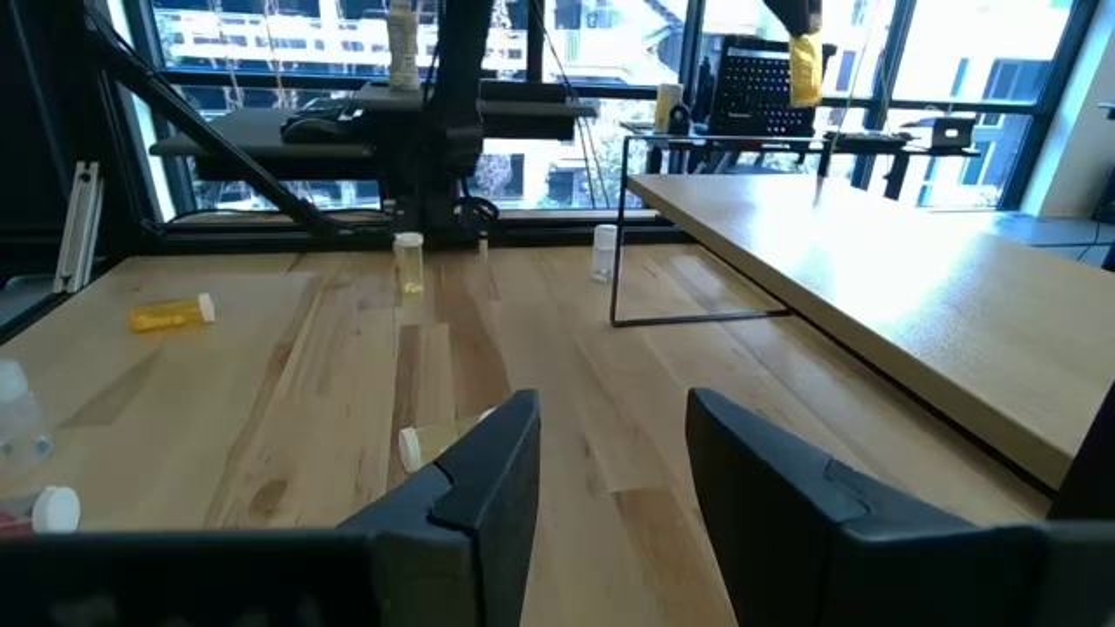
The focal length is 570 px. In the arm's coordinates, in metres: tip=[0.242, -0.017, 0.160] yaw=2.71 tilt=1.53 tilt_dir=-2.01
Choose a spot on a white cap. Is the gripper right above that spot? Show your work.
White cap: pixel (56, 512)
Where the gripper would land: below the image
Gap right in the image ≈ -0.261 m
Gap up in the image ≈ 0.127 m
Image right, in the arm's axes = (cos(yaw), sin(yaw)) = (cos(2.71), sin(2.71)) = (-0.908, 0.418)
Image up, in the arm's axes = (-sin(yaw), cos(yaw)) = (-0.418, -0.908)
Move = gap right × image right + gap up × image up = -0.261 × (-0.908, 0.418) + 0.127 × (-0.418, -0.908) = (0.184, -0.224) m
Goal = tip + move = (0.242, -0.017) + (0.184, -0.224) = (0.426, -0.241) m
Distance to move = √(0.184² + (-0.224)²) = 0.290 m
Lined up (within 0.02 m)? 0.290 ≥ 0.02, so no
